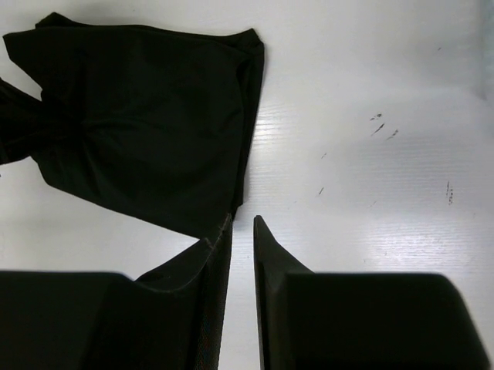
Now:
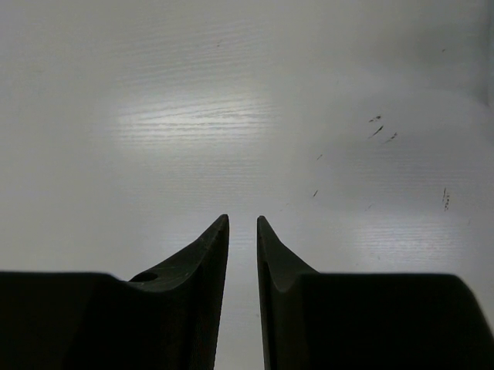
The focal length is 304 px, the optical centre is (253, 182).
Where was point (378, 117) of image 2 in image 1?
[379, 115]
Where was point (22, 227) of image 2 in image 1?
[44, 231]
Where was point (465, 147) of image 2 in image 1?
[466, 141]
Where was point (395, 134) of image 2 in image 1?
[396, 131]
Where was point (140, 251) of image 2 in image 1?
[154, 252]
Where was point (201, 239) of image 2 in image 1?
on the gripper
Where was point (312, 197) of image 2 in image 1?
[318, 195]
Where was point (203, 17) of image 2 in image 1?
[210, 28]
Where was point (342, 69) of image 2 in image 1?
[342, 71]
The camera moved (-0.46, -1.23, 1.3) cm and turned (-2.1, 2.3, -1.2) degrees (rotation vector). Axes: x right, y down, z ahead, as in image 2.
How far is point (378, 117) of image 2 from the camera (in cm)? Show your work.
In image 1: (379, 115)
Lens distortion: small
Corrected for the turn = (379, 115) rotated by (2.1, -2.3, 1.2) degrees = (367, 107)
Shift in x = 367 − 378 = -11 px
Pixels from centre = 367 − 253 = 114 px
Depth = (focal length × move right − pixels from centre × move ahead) ÷ shift = (304 × (-0.46) − 114 × 1.3) ÷ (-11) = (-139.84 − 148.2) ÷ (-11) = -288.04 ÷ (-11) = 26.2 cm
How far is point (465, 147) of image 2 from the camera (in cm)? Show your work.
In image 1: (466, 141)
Lens distortion: small
Corrected for the turn = (466, 141) rotated by (2.1, -2.3, 1.2) degrees = (450, 135)
Shift in x = 450 − 465 = -15 px
Pixels from centre = 450 − 253 = 197 px
Depth = (focal length × move right − pixels from centre × move ahead) ÷ shift = (304 × (-0.46) − 197 × 1.3) ÷ (-15) = (-139.84 − 256.1) ÷ (-15) = -395.94 ÷ (-15) = 26.4 cm
